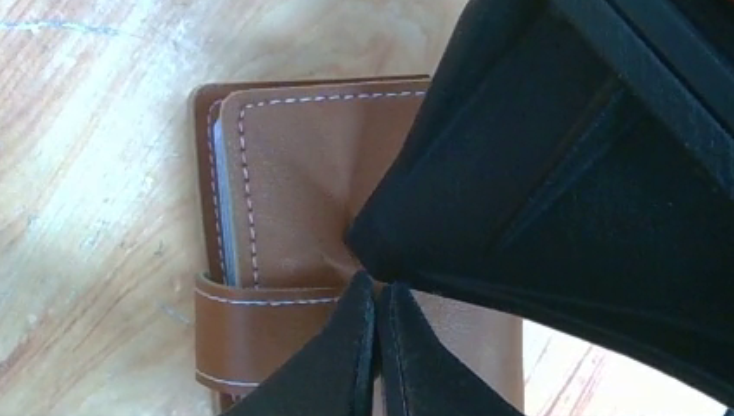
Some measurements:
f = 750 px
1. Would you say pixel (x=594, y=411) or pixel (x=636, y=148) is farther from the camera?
pixel (x=594, y=411)
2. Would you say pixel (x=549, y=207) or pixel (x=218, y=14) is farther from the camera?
pixel (x=218, y=14)
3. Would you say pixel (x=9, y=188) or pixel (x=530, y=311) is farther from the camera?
pixel (x=9, y=188)
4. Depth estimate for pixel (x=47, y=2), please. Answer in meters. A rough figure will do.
0.15 meters
